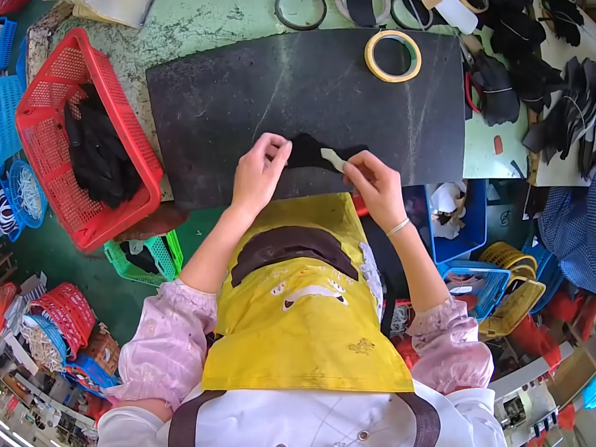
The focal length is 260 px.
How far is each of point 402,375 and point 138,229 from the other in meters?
0.59

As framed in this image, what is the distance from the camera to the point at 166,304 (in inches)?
11.36

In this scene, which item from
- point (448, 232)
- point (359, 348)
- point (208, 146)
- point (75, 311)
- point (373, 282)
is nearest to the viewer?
point (359, 348)

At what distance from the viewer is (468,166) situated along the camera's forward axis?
485 mm

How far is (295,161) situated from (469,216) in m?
0.89

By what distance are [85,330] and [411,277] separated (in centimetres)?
267.3

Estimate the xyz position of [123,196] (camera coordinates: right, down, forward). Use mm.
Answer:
(-369, -56, 467)

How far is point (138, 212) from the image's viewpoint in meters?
0.39

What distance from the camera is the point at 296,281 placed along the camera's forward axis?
0.33 meters

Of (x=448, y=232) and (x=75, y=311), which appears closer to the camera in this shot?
(x=448, y=232)

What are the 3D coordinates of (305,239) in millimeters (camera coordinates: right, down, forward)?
(13, 28, 470)

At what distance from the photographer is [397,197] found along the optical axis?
36.6 centimetres

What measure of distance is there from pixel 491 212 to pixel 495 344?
3.817 feet

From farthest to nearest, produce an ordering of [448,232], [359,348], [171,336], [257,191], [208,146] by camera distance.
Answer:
[448,232]
[208,146]
[257,191]
[171,336]
[359,348]

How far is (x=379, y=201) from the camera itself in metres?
0.36

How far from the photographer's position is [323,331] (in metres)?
0.23

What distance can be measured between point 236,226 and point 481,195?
93.4cm

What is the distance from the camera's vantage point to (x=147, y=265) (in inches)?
49.28

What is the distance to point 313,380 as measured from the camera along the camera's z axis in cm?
17.7

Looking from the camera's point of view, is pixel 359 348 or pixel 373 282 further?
pixel 373 282

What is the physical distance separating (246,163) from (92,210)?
42.1cm

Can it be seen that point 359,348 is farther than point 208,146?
No

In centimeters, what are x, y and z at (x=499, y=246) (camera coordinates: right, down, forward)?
(138.0, 16.2, 140.3)
